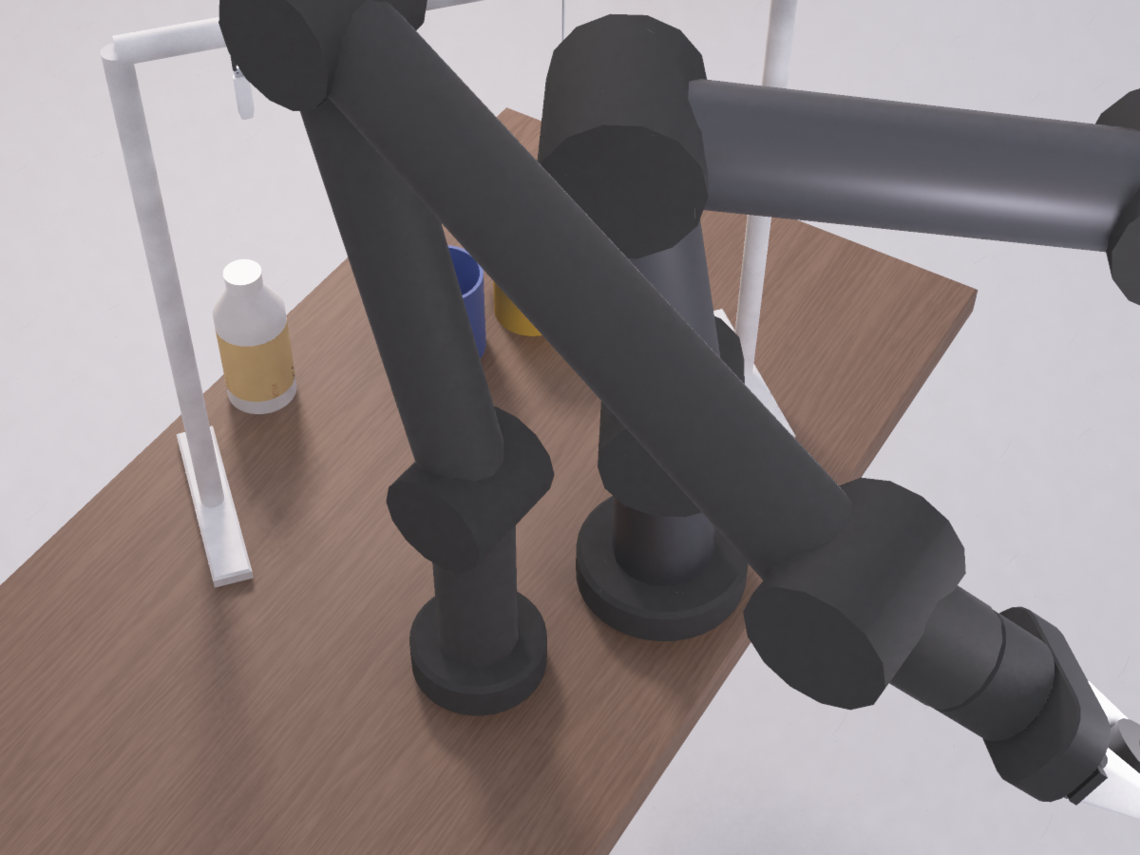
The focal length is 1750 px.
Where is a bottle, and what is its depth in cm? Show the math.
Location: (254, 341)
Edge pixels: (217, 343), (288, 330)
Apparent size = sqrt((288 - 217)^2 + (343 - 330)^2) = 72 px
Real size ≈ 5.8 cm
Depth = focal length * real size / apparent size = 1750 * 5.8 / 72 = 141.0 cm
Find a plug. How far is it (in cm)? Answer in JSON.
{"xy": [243, 95], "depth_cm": 112.7}
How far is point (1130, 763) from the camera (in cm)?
90.1
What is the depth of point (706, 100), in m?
1.020
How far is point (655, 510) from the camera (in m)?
1.214
